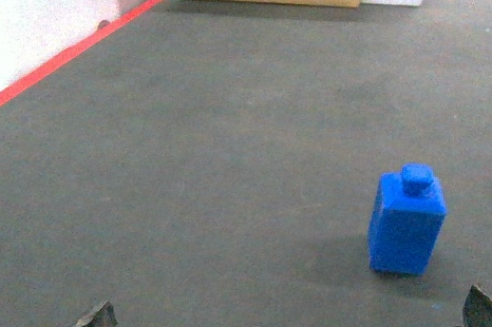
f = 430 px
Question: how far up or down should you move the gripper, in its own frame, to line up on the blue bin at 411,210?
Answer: 83 mm down

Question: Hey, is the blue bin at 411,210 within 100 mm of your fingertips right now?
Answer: Nope

